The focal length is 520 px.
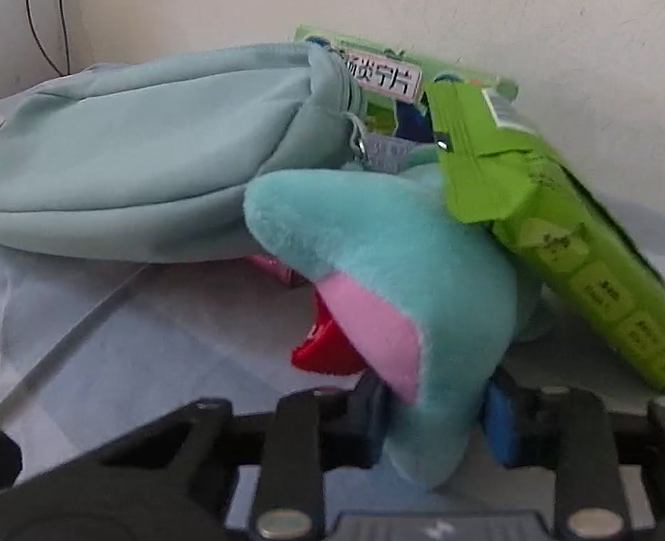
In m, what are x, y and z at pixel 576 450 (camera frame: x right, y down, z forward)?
(0.036, 0.028, 0.071)

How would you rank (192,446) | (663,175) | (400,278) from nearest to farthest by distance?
(192,446), (400,278), (663,175)

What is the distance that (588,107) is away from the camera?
0.28 meters

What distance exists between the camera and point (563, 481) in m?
0.06

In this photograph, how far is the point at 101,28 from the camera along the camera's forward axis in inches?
20.06

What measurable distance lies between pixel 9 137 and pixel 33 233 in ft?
0.33

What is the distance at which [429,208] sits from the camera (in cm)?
11.1

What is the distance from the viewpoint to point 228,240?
15.6 centimetres

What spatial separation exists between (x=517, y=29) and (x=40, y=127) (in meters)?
0.28

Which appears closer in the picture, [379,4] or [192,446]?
[192,446]

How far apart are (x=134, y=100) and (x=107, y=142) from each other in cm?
2.7

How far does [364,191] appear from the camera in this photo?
112 millimetres

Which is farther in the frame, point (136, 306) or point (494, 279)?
point (136, 306)

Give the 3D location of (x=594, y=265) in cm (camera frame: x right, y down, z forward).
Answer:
(6.3, -0.1, 11.6)

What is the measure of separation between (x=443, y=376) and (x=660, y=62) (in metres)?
0.26

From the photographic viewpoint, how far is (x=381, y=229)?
10.9 cm

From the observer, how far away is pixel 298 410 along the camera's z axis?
3.58 inches

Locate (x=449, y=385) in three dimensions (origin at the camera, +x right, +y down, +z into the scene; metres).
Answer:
(0.024, 0.024, 0.105)

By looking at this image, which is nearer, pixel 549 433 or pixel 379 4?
pixel 549 433

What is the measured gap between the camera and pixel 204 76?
198mm

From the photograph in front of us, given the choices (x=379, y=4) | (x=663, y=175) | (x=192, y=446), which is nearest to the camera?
(x=192, y=446)

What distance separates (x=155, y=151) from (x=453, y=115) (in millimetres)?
97

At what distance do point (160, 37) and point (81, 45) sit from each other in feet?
0.55
